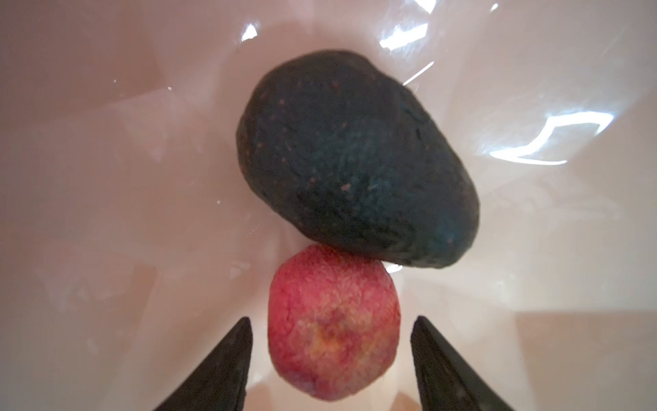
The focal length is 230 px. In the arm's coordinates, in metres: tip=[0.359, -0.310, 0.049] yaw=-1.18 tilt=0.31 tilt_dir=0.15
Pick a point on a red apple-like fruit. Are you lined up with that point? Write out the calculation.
Red apple-like fruit: pixel (334, 301)
Spot straight below the gripper: (327, 334)
Error right in the picture ≈ 0.001 m
Error up in the picture ≈ 0.019 m
Picture right, in the arm's axes = (cos(yaw), sin(yaw)) = (cos(-1.18), sin(-1.18)) = (0.381, -0.925)
Picture up, in the arm's axes = (-sin(yaw), cos(yaw)) = (0.925, 0.381)
Move = error right * picture right + error up * picture up = 0.001 * (0.381, -0.925) + 0.019 * (0.925, 0.381) = (0.018, 0.006) m
Target = tip + move = (0.359, -0.310) + (0.018, 0.006) = (0.377, -0.304) m
Length of the move = sqrt(0.018^2 + 0.006^2) = 0.019 m
Lined up (within 0.02 m)? 0.019 < 0.02, so yes
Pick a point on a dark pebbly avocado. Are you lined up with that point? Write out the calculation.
Dark pebbly avocado: pixel (350, 161)
Spot straight below the gripper: (327, 334)
Error right in the picture ≈ 0.005 m
Error up in the picture ≈ 0.065 m
Picture right, in the arm's axes = (cos(yaw), sin(yaw)) = (cos(-1.18), sin(-1.18)) = (0.381, -0.925)
Picture up, in the arm's axes = (-sin(yaw), cos(yaw)) = (0.925, 0.381)
Move = error right * picture right + error up * picture up = 0.005 * (0.381, -0.925) + 0.065 * (0.925, 0.381) = (0.062, 0.020) m
Target = tip + move = (0.359, -0.310) + (0.062, 0.020) = (0.421, -0.290) m
Length of the move = sqrt(0.062^2 + 0.020^2) = 0.065 m
Lined up (within 0.02 m)? 0.065 >= 0.02, so no
